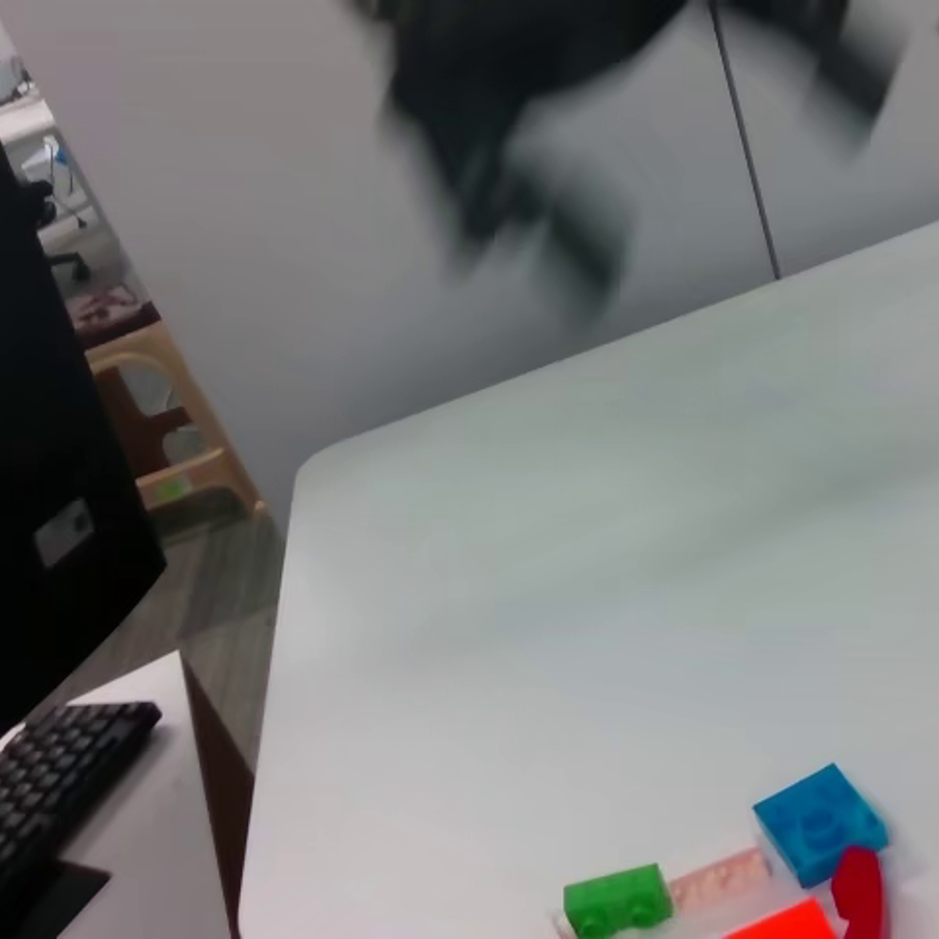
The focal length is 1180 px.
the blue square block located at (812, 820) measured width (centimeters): 3.2
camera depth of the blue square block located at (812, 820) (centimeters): 38.0
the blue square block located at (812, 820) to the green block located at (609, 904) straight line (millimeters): 70
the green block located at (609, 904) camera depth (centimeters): 37.5
